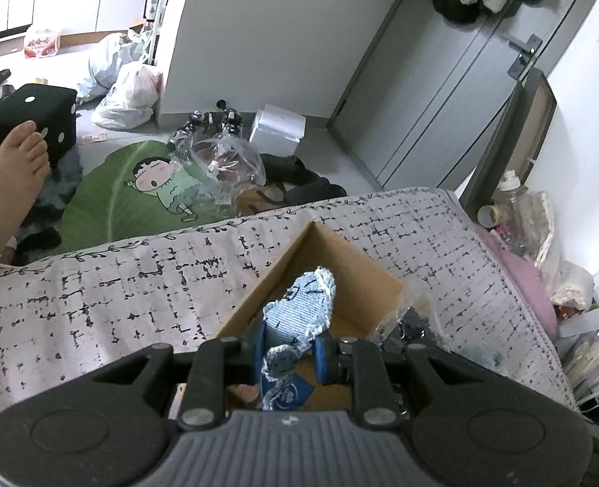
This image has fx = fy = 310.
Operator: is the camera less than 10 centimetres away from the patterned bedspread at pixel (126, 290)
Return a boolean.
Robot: False
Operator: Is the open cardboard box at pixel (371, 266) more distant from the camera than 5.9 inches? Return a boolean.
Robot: True
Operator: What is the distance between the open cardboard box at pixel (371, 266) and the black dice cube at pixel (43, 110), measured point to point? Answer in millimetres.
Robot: Close to 1005 millimetres.
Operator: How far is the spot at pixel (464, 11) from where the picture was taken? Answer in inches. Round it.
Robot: I'd say 31 inches.
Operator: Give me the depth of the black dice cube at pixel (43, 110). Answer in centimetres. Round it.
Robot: Around 64 centimetres.
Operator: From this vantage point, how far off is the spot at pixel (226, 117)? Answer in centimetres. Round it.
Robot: The depth is 113 centimetres.
